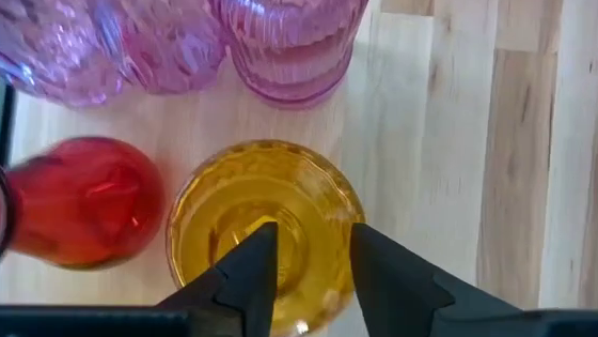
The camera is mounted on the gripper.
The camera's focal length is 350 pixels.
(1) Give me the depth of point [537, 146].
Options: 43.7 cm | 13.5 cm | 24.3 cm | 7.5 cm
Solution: 24.3 cm
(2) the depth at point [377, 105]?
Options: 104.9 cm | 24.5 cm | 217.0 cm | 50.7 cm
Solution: 24.5 cm
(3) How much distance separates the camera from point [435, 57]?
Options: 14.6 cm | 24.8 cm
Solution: 24.8 cm
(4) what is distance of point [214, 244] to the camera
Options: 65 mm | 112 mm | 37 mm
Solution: 112 mm
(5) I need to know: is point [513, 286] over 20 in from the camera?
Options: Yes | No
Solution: No
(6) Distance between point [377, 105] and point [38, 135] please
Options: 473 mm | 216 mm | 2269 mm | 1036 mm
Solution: 216 mm
